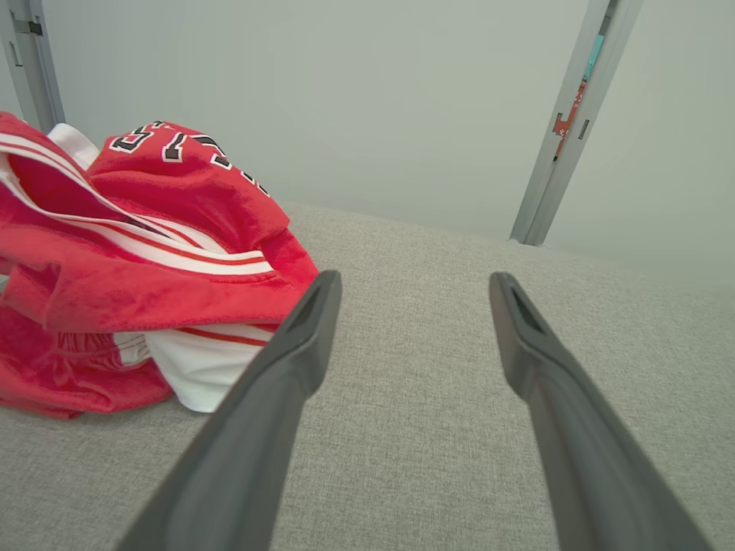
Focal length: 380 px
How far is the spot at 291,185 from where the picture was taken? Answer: 79.2 cm.
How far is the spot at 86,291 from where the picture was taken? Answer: 17.7 cm.
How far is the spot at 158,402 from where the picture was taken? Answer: 22.8 cm.
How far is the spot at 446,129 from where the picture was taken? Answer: 67.9 cm.
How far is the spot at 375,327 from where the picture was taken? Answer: 29.1 cm.
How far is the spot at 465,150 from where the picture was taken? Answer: 69.1 cm.
